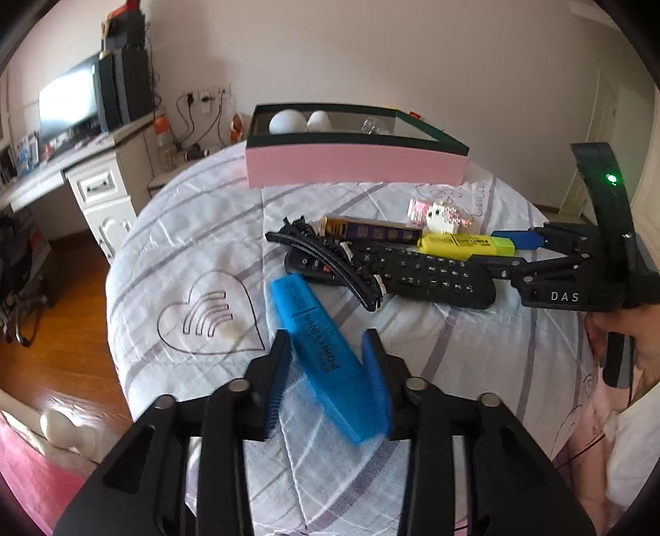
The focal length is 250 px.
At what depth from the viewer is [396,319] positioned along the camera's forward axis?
144 millimetres

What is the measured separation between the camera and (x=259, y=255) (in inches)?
6.88

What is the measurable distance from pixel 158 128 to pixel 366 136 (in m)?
1.011

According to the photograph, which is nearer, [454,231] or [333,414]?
[333,414]

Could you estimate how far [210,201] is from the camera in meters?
0.226

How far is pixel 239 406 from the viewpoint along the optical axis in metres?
0.068

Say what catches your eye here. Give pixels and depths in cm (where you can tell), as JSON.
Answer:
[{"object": "yellow highlighter", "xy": [462, 243], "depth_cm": 18.3}, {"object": "monitor", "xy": [70, 107]}, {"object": "blue highlighter", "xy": [322, 355], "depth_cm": 11.3}]

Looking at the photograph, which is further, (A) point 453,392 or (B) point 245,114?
(B) point 245,114

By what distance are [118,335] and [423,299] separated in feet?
0.652

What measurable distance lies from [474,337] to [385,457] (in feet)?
0.297

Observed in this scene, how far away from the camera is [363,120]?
16.66 inches

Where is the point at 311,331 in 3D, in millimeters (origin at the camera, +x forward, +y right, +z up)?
(122, -6, -29)

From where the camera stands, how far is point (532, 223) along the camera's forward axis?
250mm

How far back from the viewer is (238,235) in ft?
0.621

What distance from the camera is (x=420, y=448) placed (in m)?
0.049

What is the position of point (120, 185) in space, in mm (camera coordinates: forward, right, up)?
(677, -749, 315)

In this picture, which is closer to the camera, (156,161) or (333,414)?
(333,414)

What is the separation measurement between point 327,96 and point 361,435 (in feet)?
4.549
